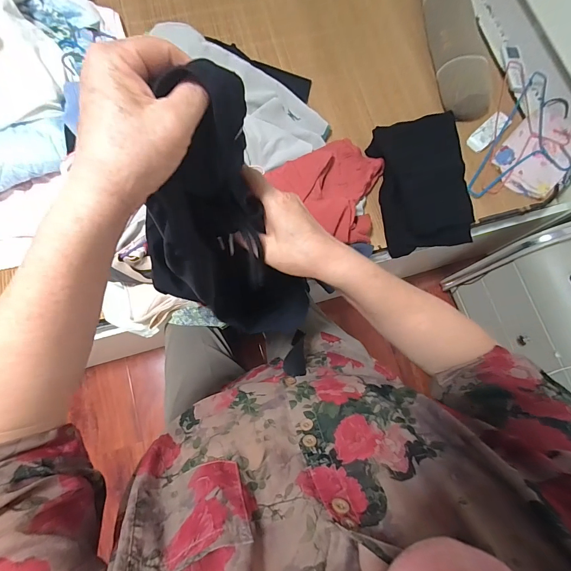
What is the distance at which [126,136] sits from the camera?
0.19m

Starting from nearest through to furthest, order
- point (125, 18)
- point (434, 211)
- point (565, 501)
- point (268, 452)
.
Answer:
point (565, 501), point (268, 452), point (434, 211), point (125, 18)

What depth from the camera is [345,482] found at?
25.4 cm

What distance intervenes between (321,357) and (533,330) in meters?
0.68

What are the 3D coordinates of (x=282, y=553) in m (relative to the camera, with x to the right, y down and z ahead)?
(-0.003, 0.177, 0.210)

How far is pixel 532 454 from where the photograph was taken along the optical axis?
237mm

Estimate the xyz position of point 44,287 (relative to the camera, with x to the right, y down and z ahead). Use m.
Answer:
(-0.153, 0.002, 0.202)

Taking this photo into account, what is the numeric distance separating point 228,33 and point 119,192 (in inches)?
41.23

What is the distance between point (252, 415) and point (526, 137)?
1.05m

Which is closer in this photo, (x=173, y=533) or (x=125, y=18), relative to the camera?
(x=173, y=533)

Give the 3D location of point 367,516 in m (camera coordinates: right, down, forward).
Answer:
(0.056, 0.161, 0.226)

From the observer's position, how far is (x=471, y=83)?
0.87m

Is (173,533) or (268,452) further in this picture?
(268,452)

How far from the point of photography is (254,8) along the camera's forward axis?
1.07 metres

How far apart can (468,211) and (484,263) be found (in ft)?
0.87

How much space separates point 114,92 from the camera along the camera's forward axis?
0.620 ft

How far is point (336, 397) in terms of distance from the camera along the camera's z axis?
0.33 m

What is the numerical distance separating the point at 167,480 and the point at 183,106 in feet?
0.97

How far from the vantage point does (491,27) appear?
42.09 inches

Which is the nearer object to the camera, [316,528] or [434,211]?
[316,528]

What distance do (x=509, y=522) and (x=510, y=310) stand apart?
2.891 ft

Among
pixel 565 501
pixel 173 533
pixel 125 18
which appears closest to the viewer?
pixel 565 501

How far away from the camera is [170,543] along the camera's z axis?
220mm
